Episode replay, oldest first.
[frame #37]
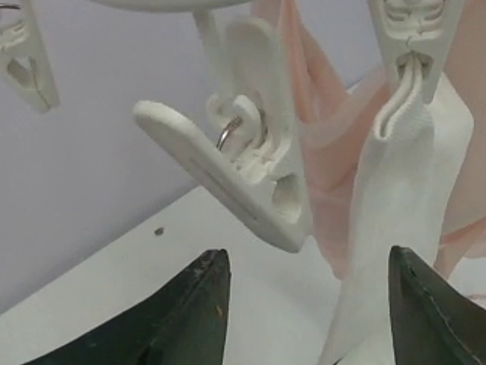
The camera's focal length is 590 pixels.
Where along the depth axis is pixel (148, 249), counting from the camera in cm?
Pixel (148, 249) appears at a camera distance of 56 centimeters.
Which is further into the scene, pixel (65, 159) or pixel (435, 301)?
Depth comparison of pixel (65, 159) and pixel (435, 301): the farther is pixel (65, 159).
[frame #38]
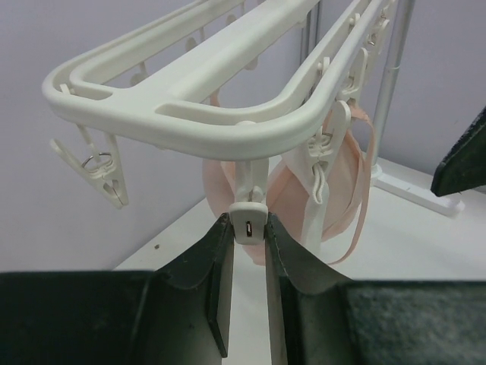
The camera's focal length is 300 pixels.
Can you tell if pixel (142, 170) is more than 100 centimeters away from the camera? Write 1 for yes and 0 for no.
0
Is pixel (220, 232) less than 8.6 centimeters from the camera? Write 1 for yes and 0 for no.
0
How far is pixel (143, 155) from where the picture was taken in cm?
The estimated depth of pixel (143, 155) from the camera is 48 centimeters.
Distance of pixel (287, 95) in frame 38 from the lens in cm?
Looking through the camera, pixel (287, 95) in frame 38 is about 11 centimeters away.
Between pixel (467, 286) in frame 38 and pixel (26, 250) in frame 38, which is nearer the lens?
Looking at pixel (26, 250) in frame 38 and pixel (467, 286) in frame 38, what sits nearer the lens is pixel (467, 286) in frame 38.
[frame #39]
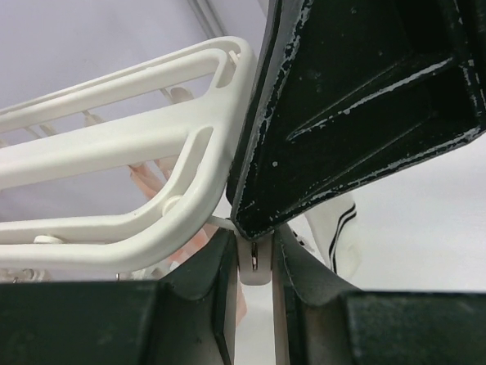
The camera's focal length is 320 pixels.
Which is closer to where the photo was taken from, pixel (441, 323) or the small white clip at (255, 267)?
Out of pixel (441, 323) and the small white clip at (255, 267), closest to the camera is pixel (441, 323).
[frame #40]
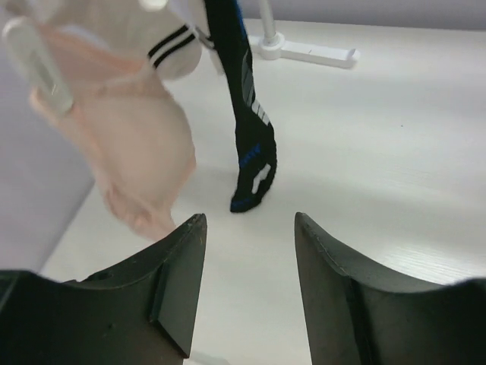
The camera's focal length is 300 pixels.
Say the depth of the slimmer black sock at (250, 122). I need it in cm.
The range from the camera to the slimmer black sock at (250, 122) is 37 centimeters.
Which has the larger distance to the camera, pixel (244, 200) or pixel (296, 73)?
Comparing how far pixel (244, 200) and pixel (296, 73) are from the camera, the farther is pixel (296, 73).
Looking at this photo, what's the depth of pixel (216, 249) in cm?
Pixel (216, 249) has a depth from the camera of 47 centimeters.
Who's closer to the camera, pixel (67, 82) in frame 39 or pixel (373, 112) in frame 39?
Between pixel (67, 82) in frame 39 and pixel (373, 112) in frame 39, the one closer to the camera is pixel (373, 112) in frame 39.
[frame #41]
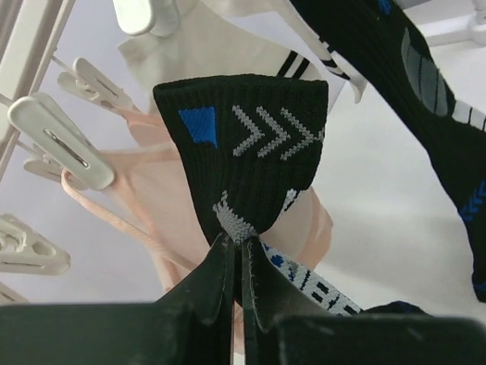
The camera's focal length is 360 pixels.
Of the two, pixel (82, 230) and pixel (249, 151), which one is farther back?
Comparing pixel (249, 151) and pixel (82, 230), the more distant object is pixel (82, 230).
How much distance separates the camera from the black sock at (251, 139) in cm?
The distance between the camera and the black sock at (251, 139) comes out to 12 centimeters.
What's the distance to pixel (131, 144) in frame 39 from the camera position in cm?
From where the picture was taken, pixel (131, 144) in frame 39 is about 15 centimeters away.
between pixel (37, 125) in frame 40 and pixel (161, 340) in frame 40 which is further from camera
Of pixel (37, 125) in frame 40 and pixel (161, 340) in frame 40, the more distant from the viewpoint is pixel (37, 125) in frame 40.
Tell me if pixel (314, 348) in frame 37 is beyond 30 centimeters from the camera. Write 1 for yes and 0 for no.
1
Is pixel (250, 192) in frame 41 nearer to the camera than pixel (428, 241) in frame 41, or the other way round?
Of pixel (428, 241) in frame 41 and pixel (250, 192) in frame 41, the lower depth value goes to pixel (250, 192) in frame 41.
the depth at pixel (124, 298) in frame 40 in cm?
Pixel (124, 298) in frame 40 has a depth from the camera of 6 centimeters.
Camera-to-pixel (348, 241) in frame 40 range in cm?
From where the picture was taken, pixel (348, 241) in frame 40 is about 44 centimeters away.
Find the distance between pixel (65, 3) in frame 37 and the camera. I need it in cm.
Pixel (65, 3) in frame 37 appears at a camera distance of 44 centimeters.
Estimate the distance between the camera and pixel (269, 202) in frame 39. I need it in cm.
The camera sees pixel (269, 202) in frame 39 at a depth of 11 centimeters.
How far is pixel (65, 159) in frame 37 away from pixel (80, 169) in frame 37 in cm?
The 3D distance between pixel (65, 159) in frame 37 and pixel (80, 169) in frame 37 comes to 2 centimeters.
